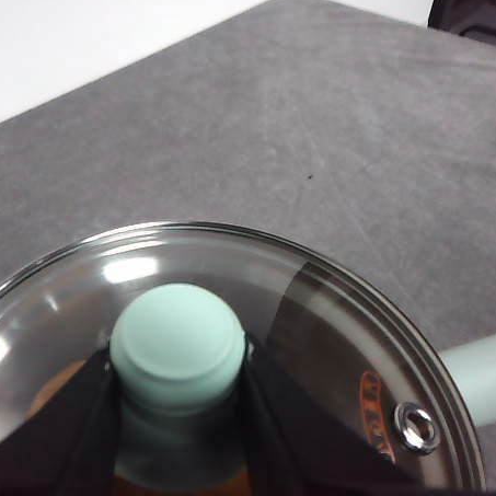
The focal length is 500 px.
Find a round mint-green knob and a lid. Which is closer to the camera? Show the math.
Round mint-green knob: at (176, 342), depth ≈ 10.7 cm
Lid: at (347, 345), depth ≈ 16.6 cm
Comparison: 10.7 < 16.6
Closer to the camera: round mint-green knob
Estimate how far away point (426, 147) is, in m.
0.470
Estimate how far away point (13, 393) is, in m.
0.161
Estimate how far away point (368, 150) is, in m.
0.469
